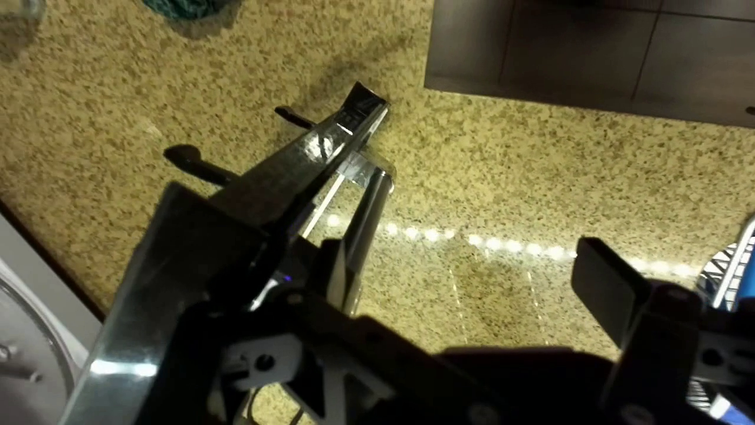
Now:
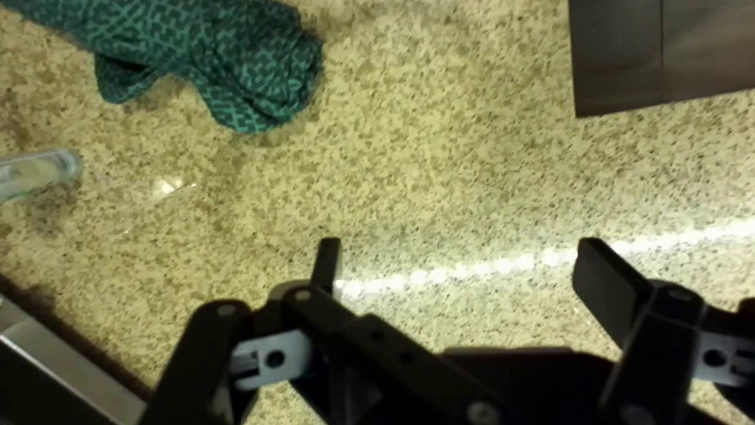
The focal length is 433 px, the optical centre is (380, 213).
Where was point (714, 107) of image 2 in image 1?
[525, 109]
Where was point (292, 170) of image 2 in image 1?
[205, 64]
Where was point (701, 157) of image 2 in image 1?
[508, 145]
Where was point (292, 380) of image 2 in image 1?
on the gripper
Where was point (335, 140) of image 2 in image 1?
[241, 48]
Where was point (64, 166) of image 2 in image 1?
[28, 4]
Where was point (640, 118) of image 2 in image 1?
[470, 102]
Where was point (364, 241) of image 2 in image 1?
[248, 136]
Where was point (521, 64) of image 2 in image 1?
[391, 31]
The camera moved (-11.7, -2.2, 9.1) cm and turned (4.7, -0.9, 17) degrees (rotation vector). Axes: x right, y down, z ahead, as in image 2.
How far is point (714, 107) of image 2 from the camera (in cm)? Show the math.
Same point in image 1: (525, 109)
Lens distortion: small
Without the rotation = (525, 109) rotated by (-4.7, 0.9, -17) degrees = (498, 107)
Disparity in x = 498 - 714 = -216 px
Pixels from centre = 498 - 380 = 118 px
Depth = (focal length * move right - pixels from centre * move ahead) / disparity = (433 * (-11.7) - 118 * 9.1) / (-216) = (-5066.1 - 1073.8) / (-216) = -6139.9 / (-216) = 28.4 cm
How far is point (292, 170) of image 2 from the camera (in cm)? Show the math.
Same point in image 1: (205, 64)
Lens distortion: small
Without the rotation = (205, 64) rotated by (-4.7, 0.9, -17) degrees = (186, 158)
Disparity in x = 186 - 292 = -106 px
Pixels from centre = 186 - 380 = -194 px
Depth = (focal length * move right - pixels from centre * move ahead) / disparity = (433 * (-11.7) - (-194) * 9.1) / (-106) = (-5066.1 - (-1765.4)) / (-106) = -3300.7 / (-106) = 31.1 cm
